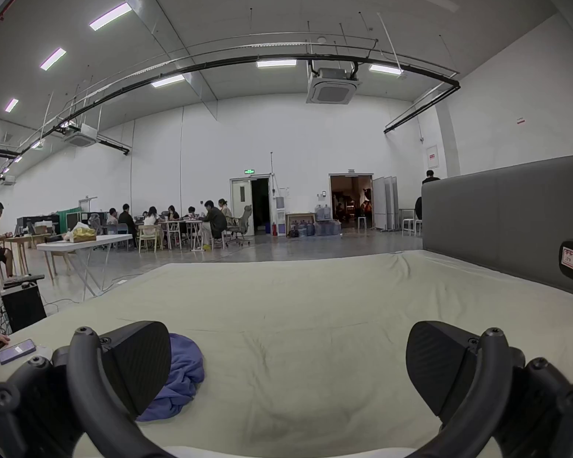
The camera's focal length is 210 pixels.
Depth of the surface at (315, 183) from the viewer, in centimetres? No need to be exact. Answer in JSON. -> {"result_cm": 717}
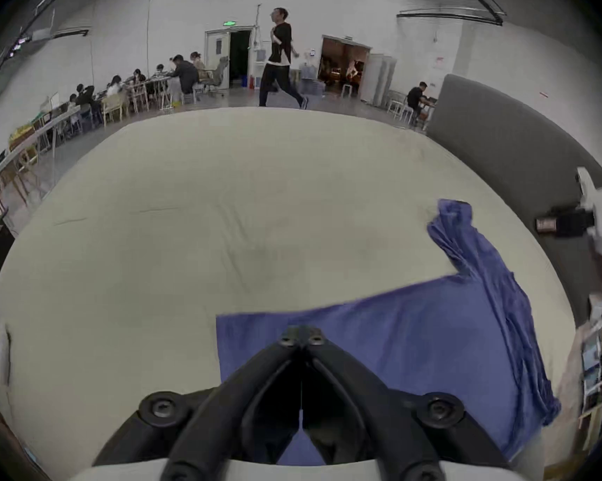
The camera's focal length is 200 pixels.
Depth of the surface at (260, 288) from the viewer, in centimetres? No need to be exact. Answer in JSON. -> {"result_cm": 24}
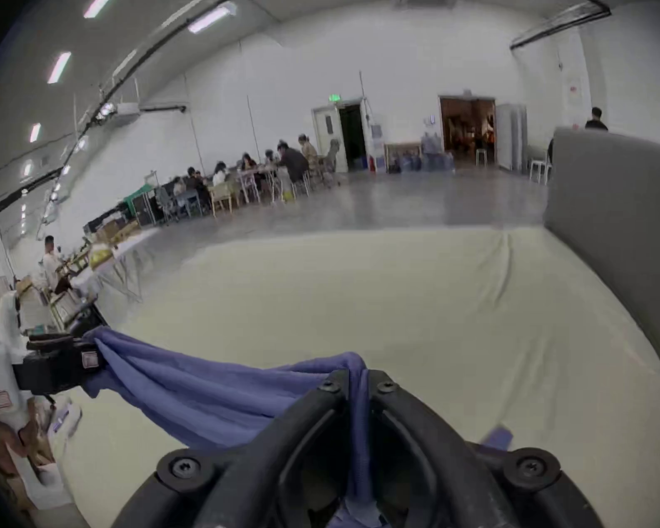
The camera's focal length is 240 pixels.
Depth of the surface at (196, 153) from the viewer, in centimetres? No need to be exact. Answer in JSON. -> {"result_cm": 717}
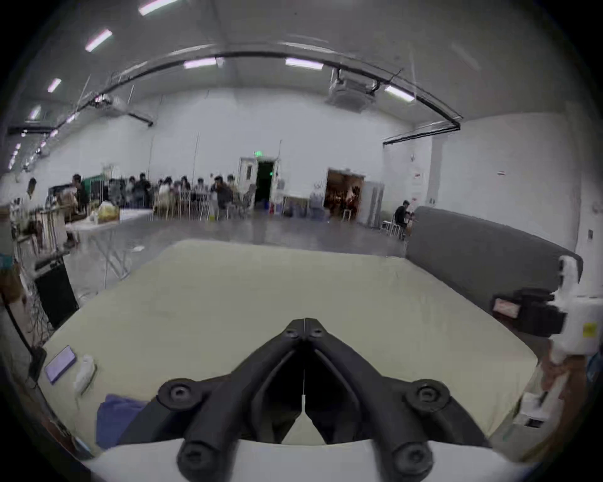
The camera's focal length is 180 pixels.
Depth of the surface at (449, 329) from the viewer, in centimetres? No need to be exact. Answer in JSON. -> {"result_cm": 55}
